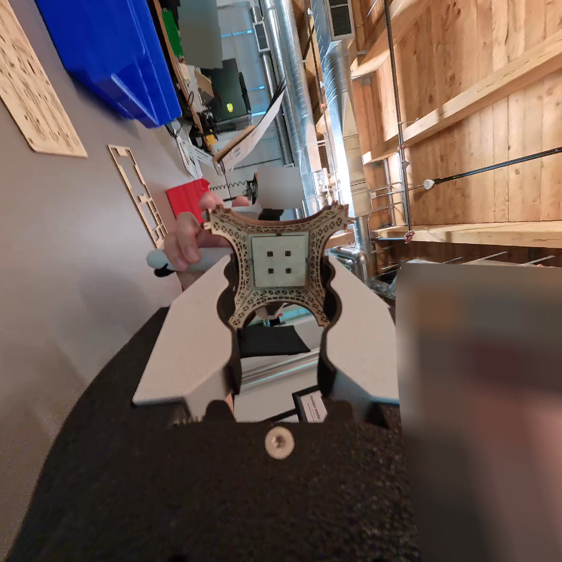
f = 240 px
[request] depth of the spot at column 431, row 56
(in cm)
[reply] 267.8 centimetres
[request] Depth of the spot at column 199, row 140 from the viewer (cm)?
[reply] 417.8 centimetres
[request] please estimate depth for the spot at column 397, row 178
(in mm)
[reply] 3731 millimetres
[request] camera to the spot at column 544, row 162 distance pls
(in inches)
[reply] 78.3 inches
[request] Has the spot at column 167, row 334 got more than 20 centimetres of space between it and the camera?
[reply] no
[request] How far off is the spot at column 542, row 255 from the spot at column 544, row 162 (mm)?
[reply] 802 millimetres
